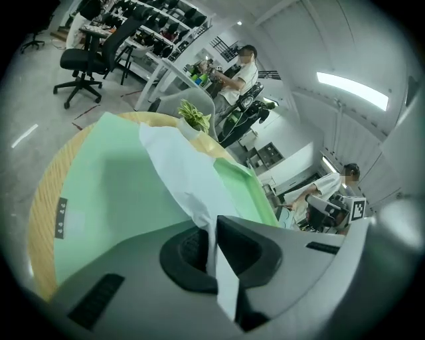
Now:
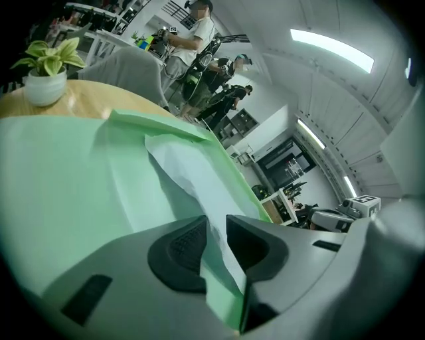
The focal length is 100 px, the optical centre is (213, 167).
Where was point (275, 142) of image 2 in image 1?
[299, 178]
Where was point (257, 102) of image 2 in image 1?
[284, 137]
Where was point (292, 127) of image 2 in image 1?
[317, 164]
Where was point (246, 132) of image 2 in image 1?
[271, 165]
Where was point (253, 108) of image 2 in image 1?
[280, 143]
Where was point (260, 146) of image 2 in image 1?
[284, 180]
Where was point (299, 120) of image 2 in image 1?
[323, 157]
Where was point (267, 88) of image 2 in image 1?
[295, 124]
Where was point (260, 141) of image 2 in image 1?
[284, 175]
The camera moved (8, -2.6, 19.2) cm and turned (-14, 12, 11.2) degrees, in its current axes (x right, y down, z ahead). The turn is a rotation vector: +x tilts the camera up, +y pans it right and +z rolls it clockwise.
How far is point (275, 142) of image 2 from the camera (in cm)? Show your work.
In image 1: (299, 178)
Lens distortion: too large to triangulate
Depth ≈ 407.7 cm
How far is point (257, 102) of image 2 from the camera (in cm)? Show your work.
In image 1: (284, 137)
Lens distortion: too large to triangulate
Depth ≈ 282.0 cm
